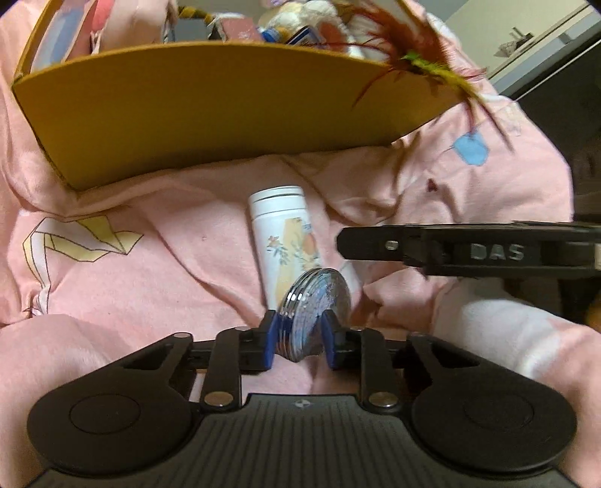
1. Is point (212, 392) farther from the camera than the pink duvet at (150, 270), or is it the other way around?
pink duvet at (150, 270)
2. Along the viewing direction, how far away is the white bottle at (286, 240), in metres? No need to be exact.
0.18
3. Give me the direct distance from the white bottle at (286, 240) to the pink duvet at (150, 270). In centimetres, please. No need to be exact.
8
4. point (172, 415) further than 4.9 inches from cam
no
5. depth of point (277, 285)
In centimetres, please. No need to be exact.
17
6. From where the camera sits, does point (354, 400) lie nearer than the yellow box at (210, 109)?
yes
